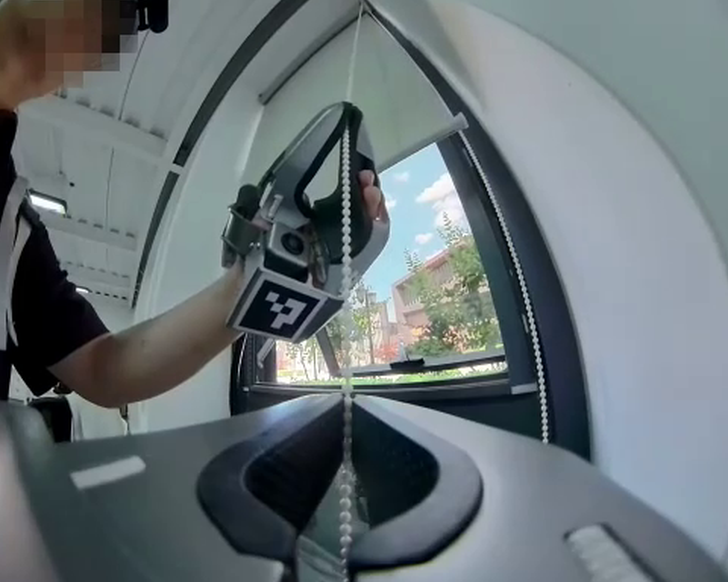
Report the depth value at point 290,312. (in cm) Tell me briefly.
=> The camera sees point 290,312 at a depth of 16 cm.
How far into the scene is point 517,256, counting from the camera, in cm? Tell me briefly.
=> Point 517,256 sits 25 cm from the camera.
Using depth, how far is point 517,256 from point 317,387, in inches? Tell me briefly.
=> A string stretched from point 517,256 to point 317,387 would measure 17 in.
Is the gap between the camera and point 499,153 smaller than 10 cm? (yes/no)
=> No.
